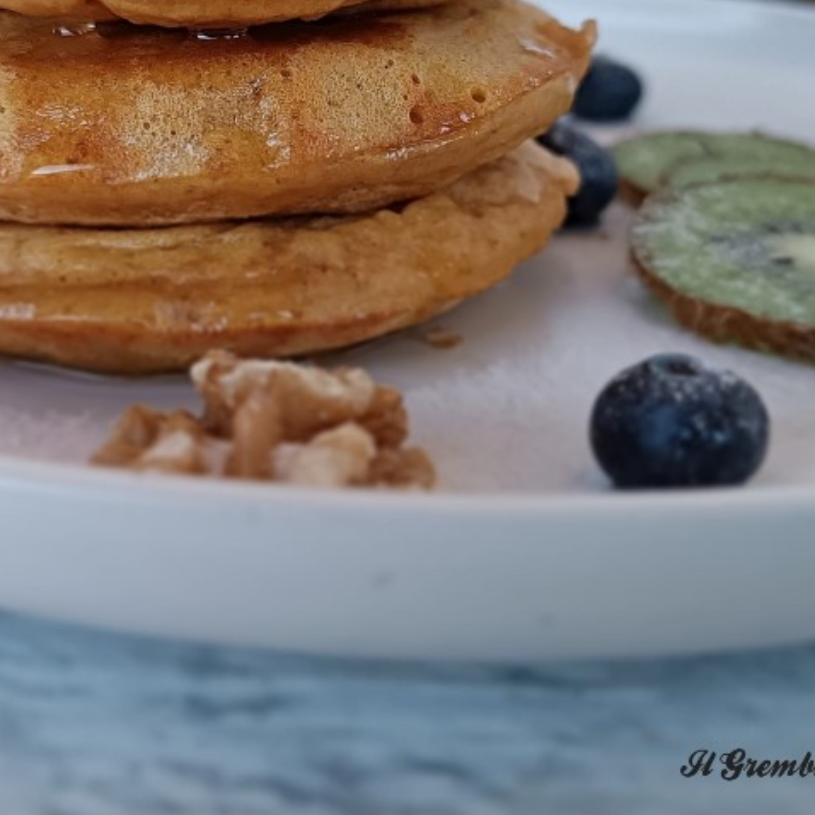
Operator: the blueberry at pixel [677, 425] how wide
(A) 5.3 cm
(B) 2.9 cm
(C) 1.6 cm
Robot: C
Operator: What's the span of the walnut piece at pixel [275, 428] along its longest direction?
(A) 7.9 cm
(B) 2.8 cm
(C) 1.6 cm
(D) 4.7 cm
Robot: B
Operator: what depth is the kiwi slice at pixel [780, 258] at
(A) 28.7 cm
(B) 14.8 cm
Robot: A
